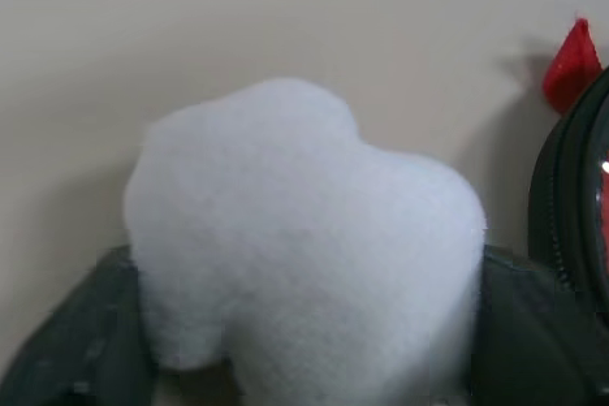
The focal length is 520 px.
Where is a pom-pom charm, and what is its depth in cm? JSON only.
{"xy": [302, 311], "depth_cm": 7.5}
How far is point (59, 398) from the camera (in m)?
0.063
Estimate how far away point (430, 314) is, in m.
0.077
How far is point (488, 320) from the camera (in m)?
0.081
